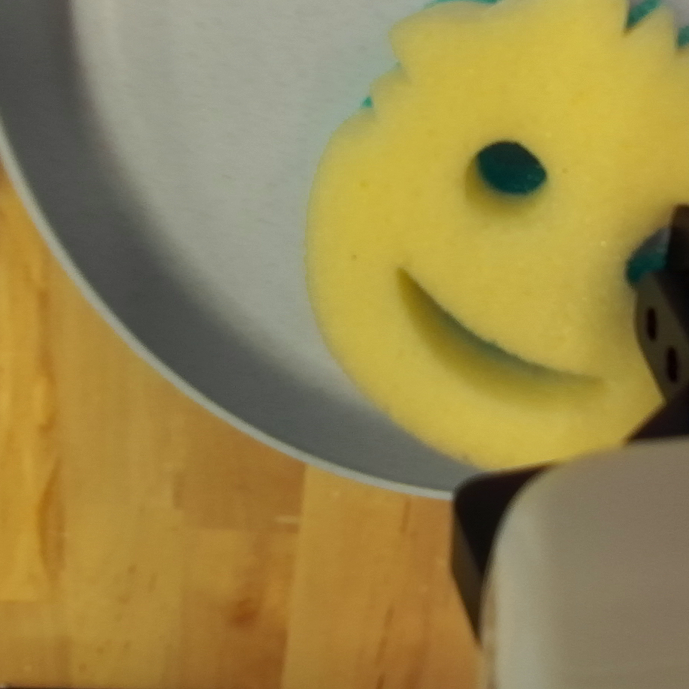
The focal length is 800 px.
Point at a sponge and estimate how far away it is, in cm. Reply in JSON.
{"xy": [498, 237], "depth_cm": 15.5}
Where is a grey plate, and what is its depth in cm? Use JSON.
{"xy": [197, 102], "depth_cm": 18.3}
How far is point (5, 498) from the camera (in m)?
0.23
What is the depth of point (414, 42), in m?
0.14
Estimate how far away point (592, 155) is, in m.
0.15
